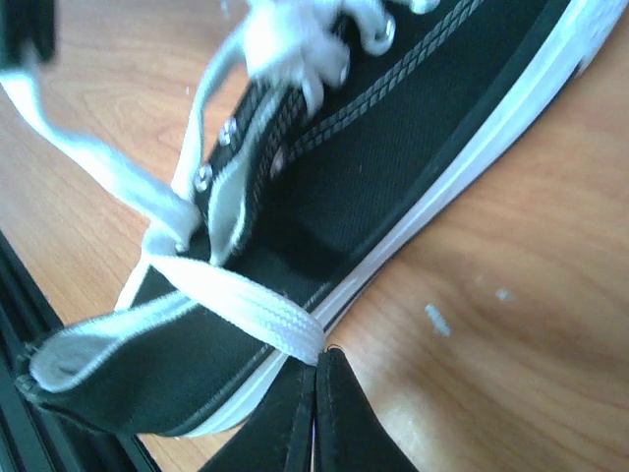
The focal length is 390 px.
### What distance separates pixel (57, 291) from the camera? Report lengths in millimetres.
Approximately 236 millimetres.

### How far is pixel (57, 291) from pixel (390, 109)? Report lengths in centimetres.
23.3 centimetres or so.

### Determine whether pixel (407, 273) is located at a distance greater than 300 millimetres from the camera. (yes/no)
No.

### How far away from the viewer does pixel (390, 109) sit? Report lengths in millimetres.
Close to 106 millimetres.

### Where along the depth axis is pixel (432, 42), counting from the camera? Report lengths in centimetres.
10.1 centimetres or so.

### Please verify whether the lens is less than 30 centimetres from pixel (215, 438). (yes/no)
Yes.

